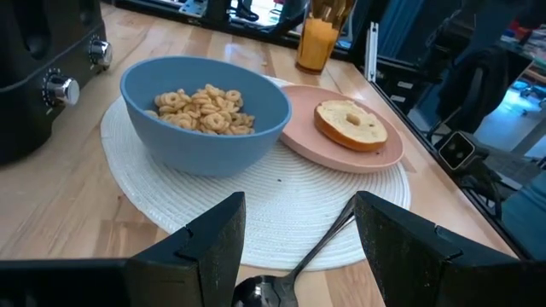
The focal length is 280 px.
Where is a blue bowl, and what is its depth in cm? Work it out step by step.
Location: (206, 154)
Endpoints: (123, 97), (279, 136)
Size in pixels = √((279 - 123)² + (136 - 97)²) = 161 px
Real size ≈ 12.7 cm
Distance = focal length × real size / size in pixels = 280 × 12.7 / 161 = 22.1 cm
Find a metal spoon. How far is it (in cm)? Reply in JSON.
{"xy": [264, 290], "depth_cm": 18.1}
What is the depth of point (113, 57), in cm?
41.5
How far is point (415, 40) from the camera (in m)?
3.25
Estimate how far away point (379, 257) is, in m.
0.09
